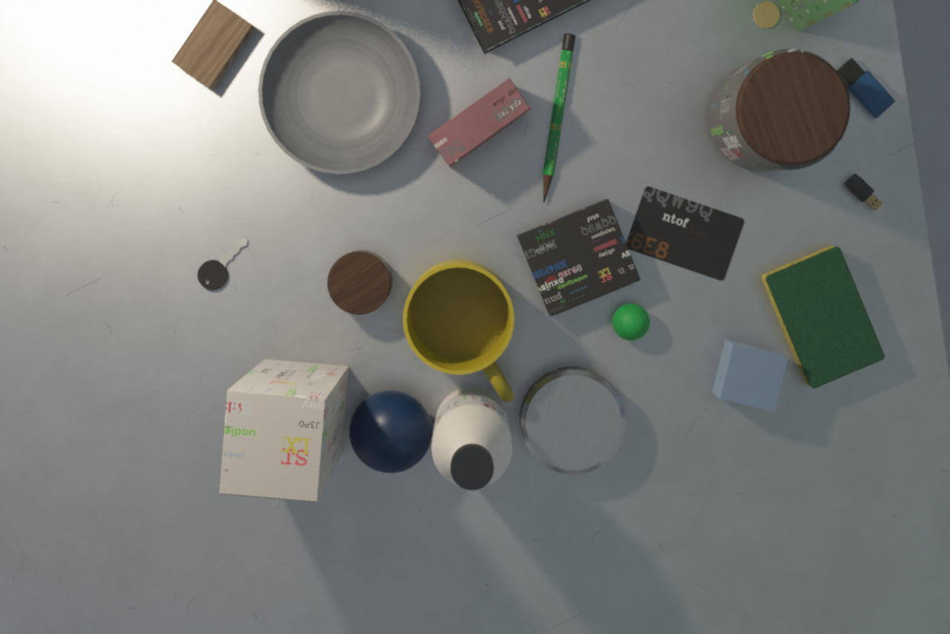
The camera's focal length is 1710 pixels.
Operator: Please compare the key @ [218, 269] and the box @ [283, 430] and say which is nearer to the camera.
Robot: The box.
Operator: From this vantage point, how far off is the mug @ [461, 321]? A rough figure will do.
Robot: 1.4 m.
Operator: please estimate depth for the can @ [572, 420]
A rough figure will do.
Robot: 1.4 m.
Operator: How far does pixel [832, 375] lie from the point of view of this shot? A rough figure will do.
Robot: 1.4 m.
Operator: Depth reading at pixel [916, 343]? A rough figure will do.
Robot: 1.4 m.
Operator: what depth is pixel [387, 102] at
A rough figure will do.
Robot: 1.4 m.
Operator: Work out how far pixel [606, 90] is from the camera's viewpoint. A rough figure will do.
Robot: 1.4 m.
